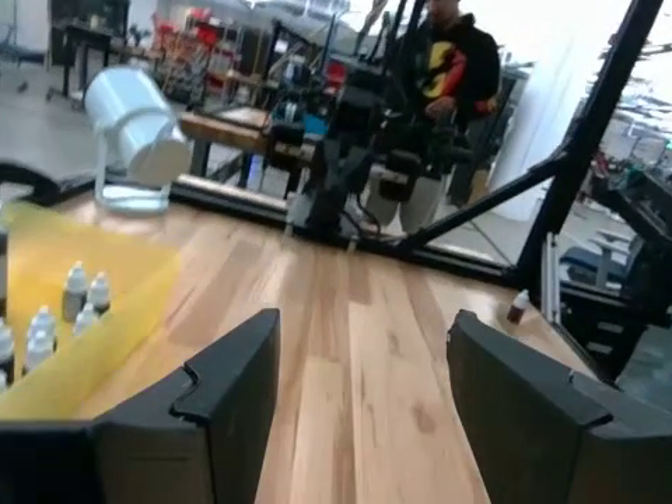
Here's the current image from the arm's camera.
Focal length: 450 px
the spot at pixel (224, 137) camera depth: 64 in
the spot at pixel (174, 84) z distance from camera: 150 in
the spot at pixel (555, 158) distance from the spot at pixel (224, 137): 46 in
